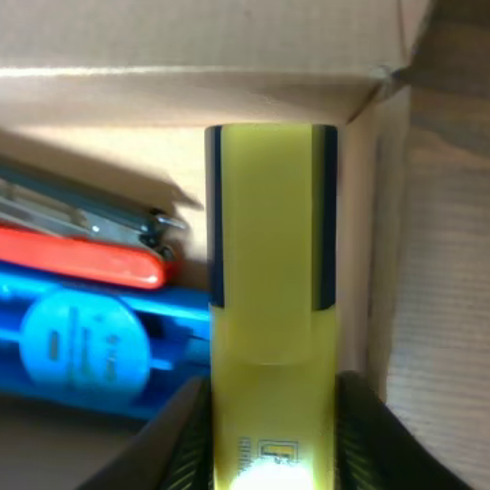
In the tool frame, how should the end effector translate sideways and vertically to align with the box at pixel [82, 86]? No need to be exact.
Move 4 centimetres to the left and 6 centimetres up.
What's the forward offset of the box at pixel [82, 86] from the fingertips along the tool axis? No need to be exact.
About 3 centimetres.
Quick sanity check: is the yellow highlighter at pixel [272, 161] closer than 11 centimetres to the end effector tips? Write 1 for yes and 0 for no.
1
